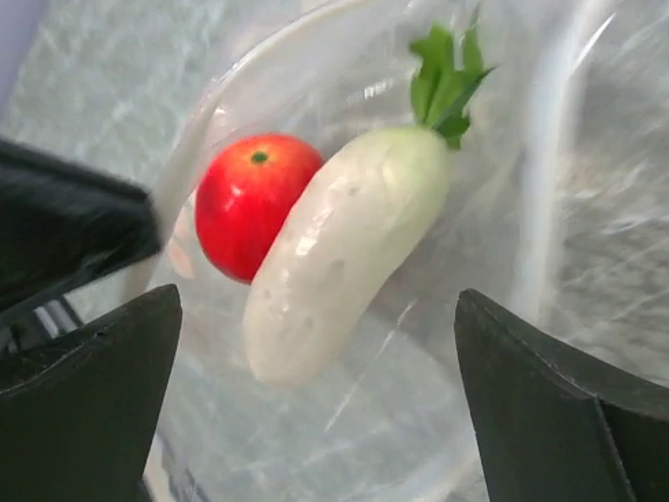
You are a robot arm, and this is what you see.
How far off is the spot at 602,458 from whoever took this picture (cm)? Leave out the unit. 6.6
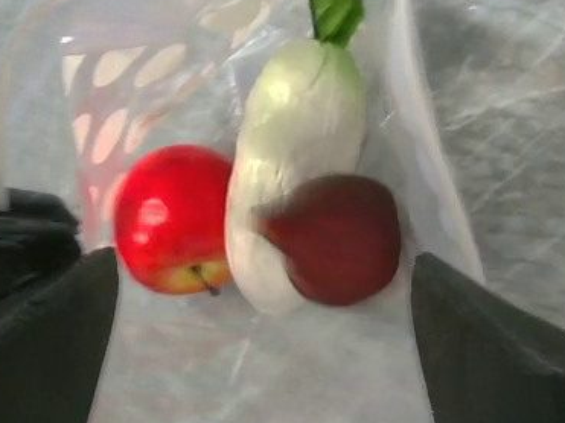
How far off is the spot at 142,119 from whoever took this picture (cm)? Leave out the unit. 39.9
